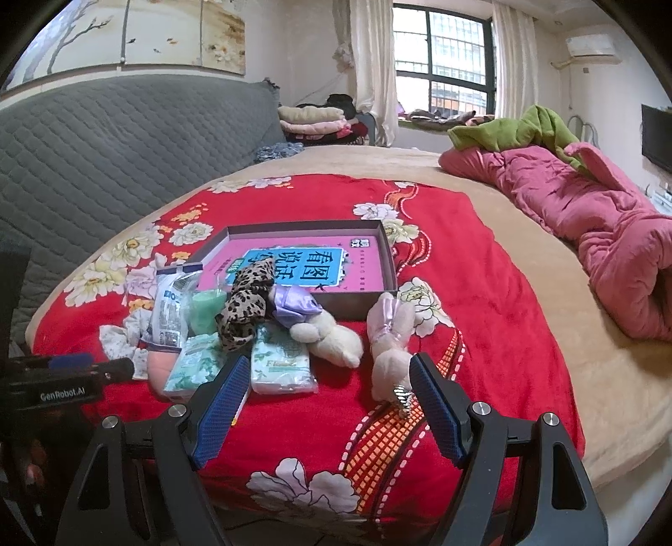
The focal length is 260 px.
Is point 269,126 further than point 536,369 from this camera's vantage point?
Yes

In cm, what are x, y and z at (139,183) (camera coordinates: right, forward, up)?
(-63.3, 62.9, 34.3)

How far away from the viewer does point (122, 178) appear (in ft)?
1.817

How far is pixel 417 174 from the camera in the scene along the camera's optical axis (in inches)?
36.19

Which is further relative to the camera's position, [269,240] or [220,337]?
[269,240]

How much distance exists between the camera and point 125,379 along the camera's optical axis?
0.154 meters

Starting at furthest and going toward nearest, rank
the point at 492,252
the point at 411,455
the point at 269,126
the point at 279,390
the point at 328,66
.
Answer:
the point at 328,66
the point at 269,126
the point at 492,252
the point at 279,390
the point at 411,455

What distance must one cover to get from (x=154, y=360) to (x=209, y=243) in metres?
0.267

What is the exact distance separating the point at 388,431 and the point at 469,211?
0.580 metres

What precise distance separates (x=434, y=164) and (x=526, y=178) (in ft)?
1.901

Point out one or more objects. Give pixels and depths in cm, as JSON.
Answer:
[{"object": "bed", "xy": [483, 261], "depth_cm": 37.6}]

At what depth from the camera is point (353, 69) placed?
204.7cm

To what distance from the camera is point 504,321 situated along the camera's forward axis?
0.273 meters

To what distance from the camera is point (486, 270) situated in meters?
0.356

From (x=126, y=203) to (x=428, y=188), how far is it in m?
0.930

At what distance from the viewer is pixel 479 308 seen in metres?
0.293

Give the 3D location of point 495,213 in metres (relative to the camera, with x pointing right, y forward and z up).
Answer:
(0.454, 0.595, 0.205)

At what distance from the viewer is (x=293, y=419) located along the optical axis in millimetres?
192
